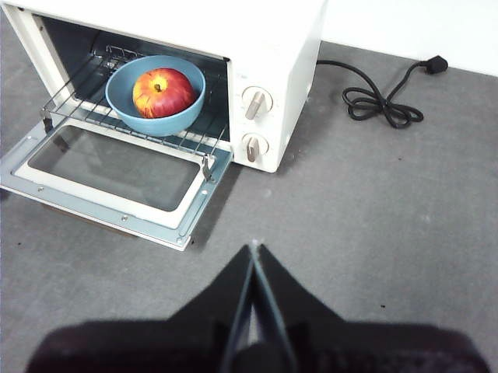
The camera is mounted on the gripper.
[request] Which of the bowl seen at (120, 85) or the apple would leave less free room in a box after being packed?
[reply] The bowl.
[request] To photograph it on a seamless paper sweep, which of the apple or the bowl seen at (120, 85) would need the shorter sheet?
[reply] The apple.
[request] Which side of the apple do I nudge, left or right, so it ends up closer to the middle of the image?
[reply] Left.
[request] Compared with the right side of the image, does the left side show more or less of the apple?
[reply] More.
